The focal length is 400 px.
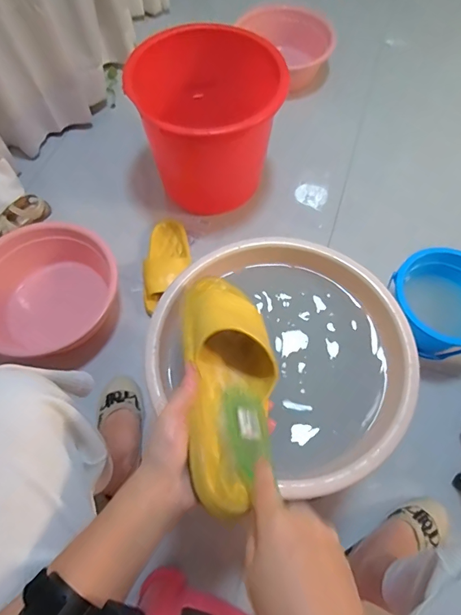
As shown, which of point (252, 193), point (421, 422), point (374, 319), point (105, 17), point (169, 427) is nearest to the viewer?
point (169, 427)

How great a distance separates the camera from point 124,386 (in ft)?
2.58

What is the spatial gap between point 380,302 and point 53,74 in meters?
1.01

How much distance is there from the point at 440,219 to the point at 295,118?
108.9cm

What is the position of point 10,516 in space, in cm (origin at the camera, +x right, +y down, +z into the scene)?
(-17.9, 17.0, 32.8)

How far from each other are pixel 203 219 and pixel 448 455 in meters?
0.74

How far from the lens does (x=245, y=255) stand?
561 millimetres

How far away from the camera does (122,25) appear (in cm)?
120.5

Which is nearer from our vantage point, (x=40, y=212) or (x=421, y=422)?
(x=421, y=422)

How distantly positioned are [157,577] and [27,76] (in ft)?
3.74

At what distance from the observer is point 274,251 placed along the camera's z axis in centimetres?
56.2

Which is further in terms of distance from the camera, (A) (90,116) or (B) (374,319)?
(A) (90,116)

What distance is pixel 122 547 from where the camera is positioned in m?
0.32

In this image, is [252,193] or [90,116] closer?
[252,193]

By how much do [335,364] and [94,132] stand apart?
1011 mm

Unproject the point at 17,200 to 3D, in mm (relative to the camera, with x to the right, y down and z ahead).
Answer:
(-505, -254, 959)

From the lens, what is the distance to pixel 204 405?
39.4 cm

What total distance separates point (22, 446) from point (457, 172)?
1.99m

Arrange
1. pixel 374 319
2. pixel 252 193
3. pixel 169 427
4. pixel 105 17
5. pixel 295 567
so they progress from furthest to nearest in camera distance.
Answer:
pixel 105 17 → pixel 252 193 → pixel 374 319 → pixel 169 427 → pixel 295 567

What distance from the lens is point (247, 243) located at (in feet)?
1.84

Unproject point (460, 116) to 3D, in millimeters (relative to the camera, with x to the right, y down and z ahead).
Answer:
(980, -811, 1718)

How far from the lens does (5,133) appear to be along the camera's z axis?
1047 millimetres

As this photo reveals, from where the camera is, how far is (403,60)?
164.3 cm
